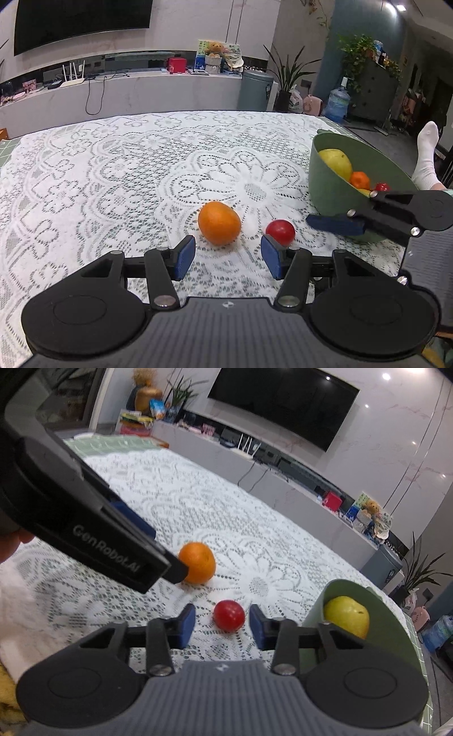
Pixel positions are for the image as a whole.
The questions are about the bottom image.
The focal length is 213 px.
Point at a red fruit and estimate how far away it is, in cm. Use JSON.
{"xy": [229, 615], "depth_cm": 19.3}
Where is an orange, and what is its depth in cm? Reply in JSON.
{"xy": [198, 562], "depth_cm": 21.5}
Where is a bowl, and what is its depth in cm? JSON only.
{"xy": [376, 608], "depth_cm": 22.1}
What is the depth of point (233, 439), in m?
1.778
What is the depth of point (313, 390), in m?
1.217
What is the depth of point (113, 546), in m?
0.075
